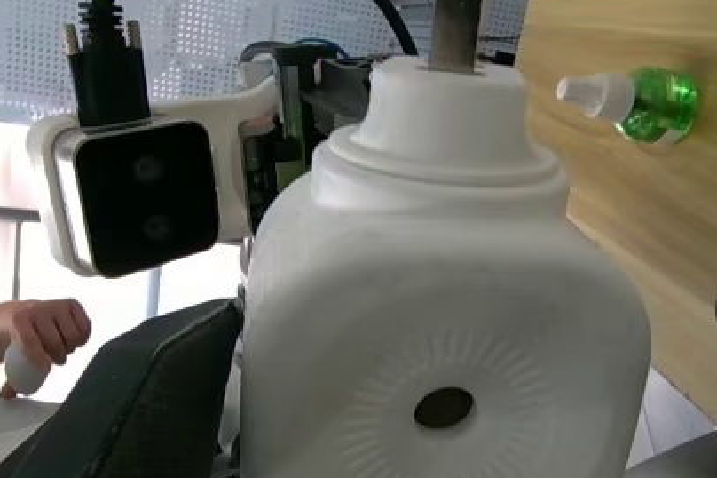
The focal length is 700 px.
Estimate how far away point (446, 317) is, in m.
0.08
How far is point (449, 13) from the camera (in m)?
0.09
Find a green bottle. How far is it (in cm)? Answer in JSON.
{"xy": [650, 102], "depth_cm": 38.6}
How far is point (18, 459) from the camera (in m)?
0.06
